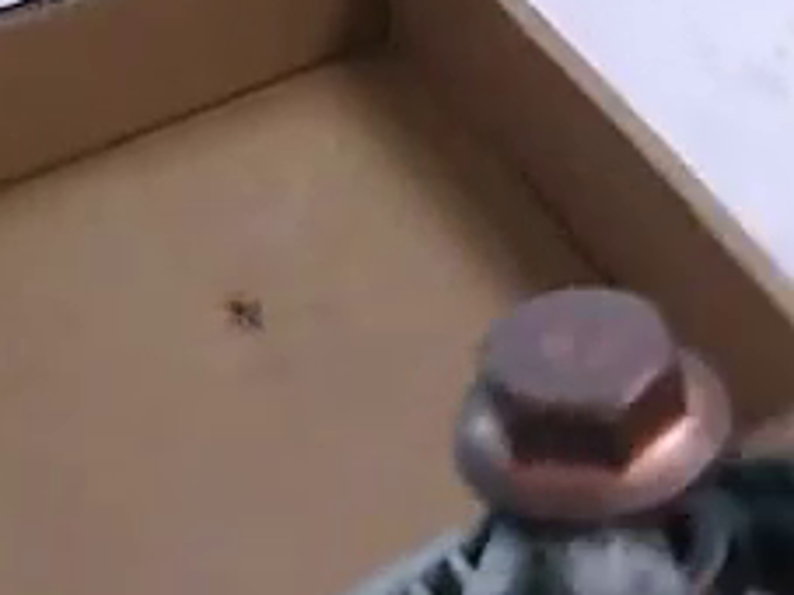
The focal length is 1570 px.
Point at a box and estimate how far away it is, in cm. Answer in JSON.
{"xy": [89, 295], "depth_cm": 31.4}
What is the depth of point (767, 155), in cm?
35.1
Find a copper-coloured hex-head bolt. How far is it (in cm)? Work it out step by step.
Position in the image: (596, 418)
Edges: (497, 323), (660, 506)
Size in the image = sqrt((660 - 497)**2 + (506 - 323)**2) = 245 px
Real size ~ 1.9 cm
Distance from the camera = focal length * real size / size in the image = 1570 * 1.9 / 245 = 12.2 cm
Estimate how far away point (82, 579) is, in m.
0.274
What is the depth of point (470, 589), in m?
0.117
